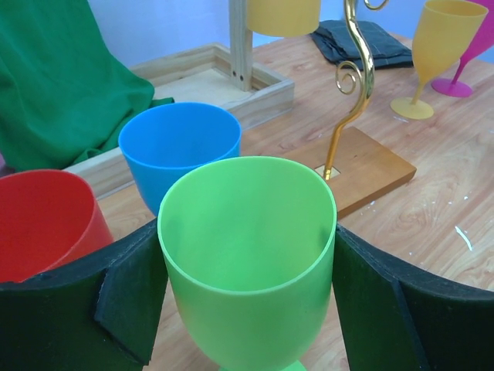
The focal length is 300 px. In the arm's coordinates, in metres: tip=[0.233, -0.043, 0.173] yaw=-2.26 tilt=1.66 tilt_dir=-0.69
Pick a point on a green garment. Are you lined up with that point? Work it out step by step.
Green garment: at (69, 97)
Spot straight below the gripper: (251, 257)
Offset right in the image: about -0.243 m
Offset up in the image: about 0.264 m
Image right, in the arm's axes = (cos(yaw), sin(yaw)) = (cos(-2.26), sin(-2.26)) = (-0.636, -0.772)
Image up, in the arm's axes = (-sin(yaw), cos(yaw)) = (0.772, -0.636)
Move = offset right * image right + offset up * image up = -0.243 * (-0.636, -0.772) + 0.264 * (0.772, -0.636) = (0.358, 0.020) m
Target = tip + move = (0.233, -0.043) + (0.358, 0.020) = (0.591, -0.023) m
Length of the move = sqrt(0.358^2 + 0.020^2) = 0.359 m
Lined up (within 0.02 m)? 0.359 >= 0.02, so no
